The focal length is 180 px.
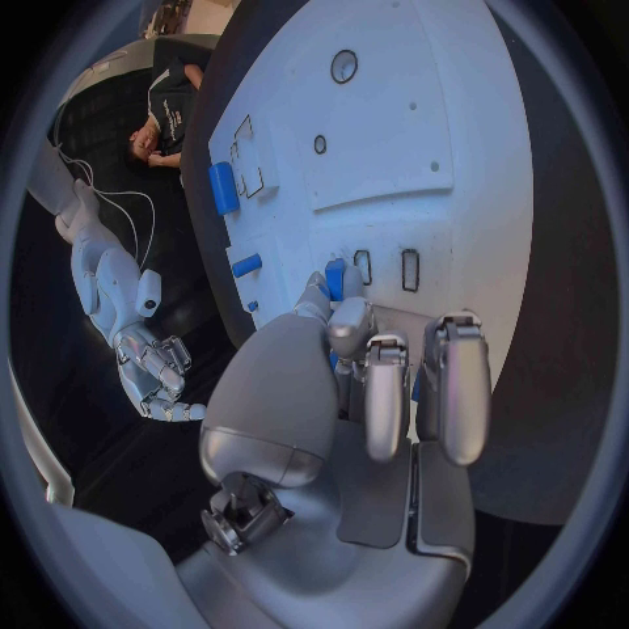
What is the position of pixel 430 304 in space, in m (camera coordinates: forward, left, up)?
(0.107, -0.079, 0.006)

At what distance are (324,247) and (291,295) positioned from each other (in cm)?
8.2

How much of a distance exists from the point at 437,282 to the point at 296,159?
0.466 feet

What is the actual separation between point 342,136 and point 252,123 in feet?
0.332

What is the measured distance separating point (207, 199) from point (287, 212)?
283mm

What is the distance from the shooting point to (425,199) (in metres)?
0.090

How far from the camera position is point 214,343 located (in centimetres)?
116.5

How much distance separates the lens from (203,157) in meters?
0.270

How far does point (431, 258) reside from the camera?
97mm

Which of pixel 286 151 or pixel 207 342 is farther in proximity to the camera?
pixel 207 342

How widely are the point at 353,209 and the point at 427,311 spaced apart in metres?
0.082

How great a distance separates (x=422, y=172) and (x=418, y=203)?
1.8cm

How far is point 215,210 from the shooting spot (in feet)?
0.995

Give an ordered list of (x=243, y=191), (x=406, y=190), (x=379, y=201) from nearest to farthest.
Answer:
(x=406, y=190) < (x=379, y=201) < (x=243, y=191)

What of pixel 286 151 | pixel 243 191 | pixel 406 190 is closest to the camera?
pixel 406 190

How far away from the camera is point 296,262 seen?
7.44 inches

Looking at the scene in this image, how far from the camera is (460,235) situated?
8.4 centimetres

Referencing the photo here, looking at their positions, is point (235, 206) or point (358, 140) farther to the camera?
point (235, 206)

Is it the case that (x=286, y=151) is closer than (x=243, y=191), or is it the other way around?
(x=286, y=151)

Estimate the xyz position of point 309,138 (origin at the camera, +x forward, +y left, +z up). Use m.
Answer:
(0.116, 0.006, 0.116)

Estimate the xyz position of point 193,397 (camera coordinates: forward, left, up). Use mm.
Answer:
(800, 687, -368)

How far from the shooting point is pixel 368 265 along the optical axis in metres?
0.127

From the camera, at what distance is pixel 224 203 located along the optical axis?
208 mm
